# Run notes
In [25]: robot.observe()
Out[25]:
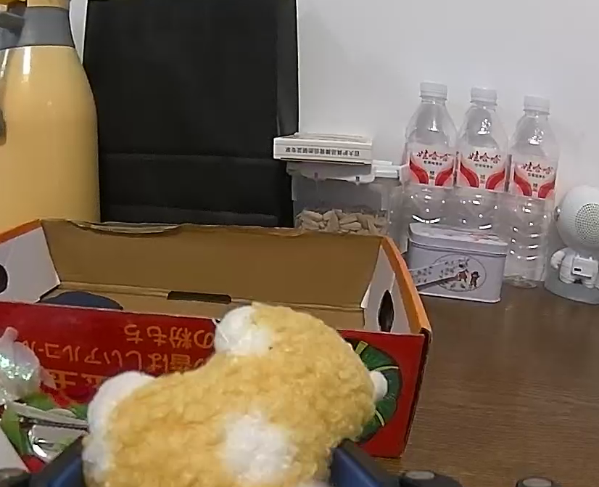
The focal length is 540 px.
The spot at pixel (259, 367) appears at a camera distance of 127 mm.
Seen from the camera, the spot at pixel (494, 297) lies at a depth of 542 mm.
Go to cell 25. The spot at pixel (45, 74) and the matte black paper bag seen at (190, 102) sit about 166 mm from each other.
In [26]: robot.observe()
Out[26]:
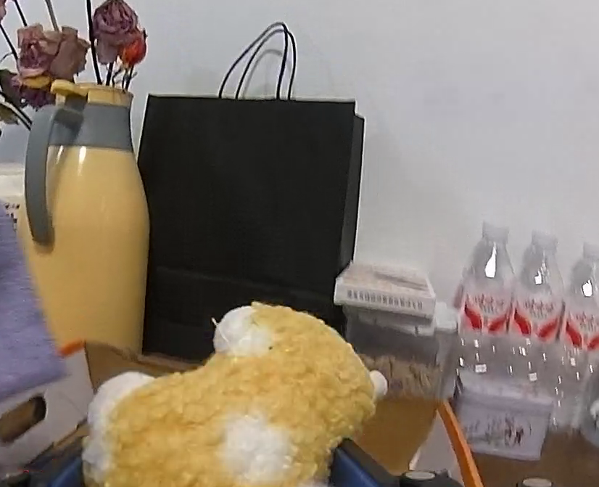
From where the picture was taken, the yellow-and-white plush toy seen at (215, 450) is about 106 mm away.
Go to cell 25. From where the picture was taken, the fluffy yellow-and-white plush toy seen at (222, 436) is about 108 mm away.
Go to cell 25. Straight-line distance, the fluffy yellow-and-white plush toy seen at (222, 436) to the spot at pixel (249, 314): 45 mm.
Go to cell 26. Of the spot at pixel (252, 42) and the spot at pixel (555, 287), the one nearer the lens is the spot at pixel (555, 287).
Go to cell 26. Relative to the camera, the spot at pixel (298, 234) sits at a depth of 557 mm.
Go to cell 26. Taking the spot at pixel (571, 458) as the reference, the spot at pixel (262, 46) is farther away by 171 mm.
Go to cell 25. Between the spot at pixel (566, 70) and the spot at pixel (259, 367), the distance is 643 mm.
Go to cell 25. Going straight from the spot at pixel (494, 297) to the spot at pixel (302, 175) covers 237 mm.
